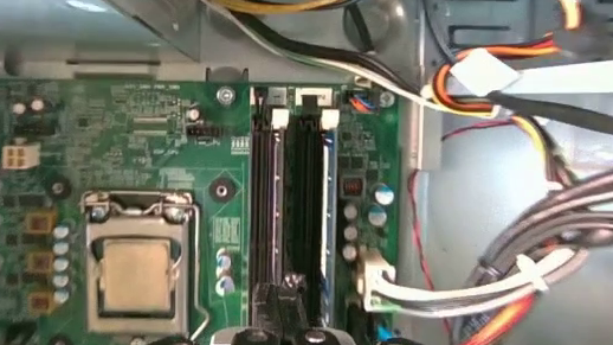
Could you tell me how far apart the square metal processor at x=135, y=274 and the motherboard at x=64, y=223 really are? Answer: ~1.6 inches
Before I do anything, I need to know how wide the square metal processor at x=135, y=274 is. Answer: ~1.3 inches
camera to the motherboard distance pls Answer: ~8.4 inches
